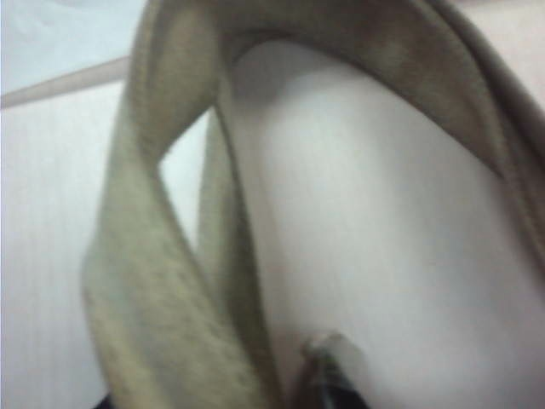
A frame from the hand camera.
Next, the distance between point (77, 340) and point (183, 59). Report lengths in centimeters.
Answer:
Close to 8.9 cm.
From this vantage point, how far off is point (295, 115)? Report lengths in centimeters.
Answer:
Looks like 12.0 cm.
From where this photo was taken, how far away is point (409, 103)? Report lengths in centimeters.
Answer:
Estimated at 11.5 cm.
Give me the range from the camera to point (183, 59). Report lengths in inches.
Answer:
It's 3.9 in away.
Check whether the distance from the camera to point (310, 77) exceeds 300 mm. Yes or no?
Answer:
no
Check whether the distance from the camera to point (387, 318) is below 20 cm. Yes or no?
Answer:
yes
